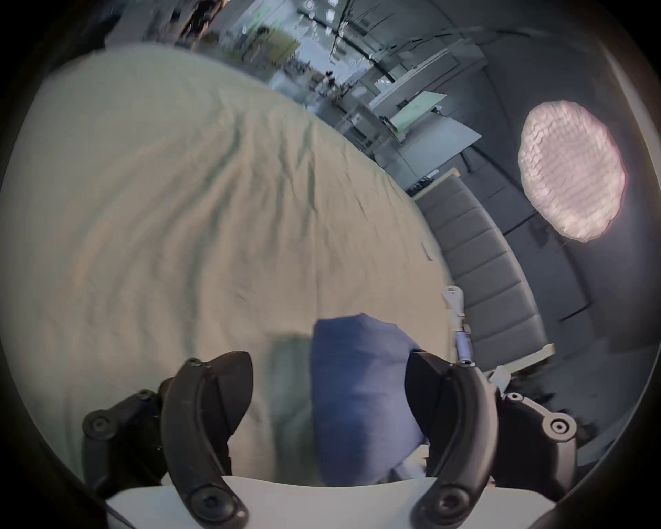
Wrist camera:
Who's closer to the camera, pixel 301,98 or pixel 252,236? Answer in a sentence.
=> Pixel 252,236 sits closer.
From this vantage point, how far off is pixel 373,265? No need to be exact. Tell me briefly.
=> Approximately 36 centimeters.
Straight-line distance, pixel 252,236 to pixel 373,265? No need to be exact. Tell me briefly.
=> Roughly 23 centimeters in a straight line.
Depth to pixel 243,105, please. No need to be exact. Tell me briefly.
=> About 34 centimeters.
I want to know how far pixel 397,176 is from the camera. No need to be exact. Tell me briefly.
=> About 295 centimeters from the camera.
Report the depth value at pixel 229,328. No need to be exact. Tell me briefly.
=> Estimated at 14 centimeters.
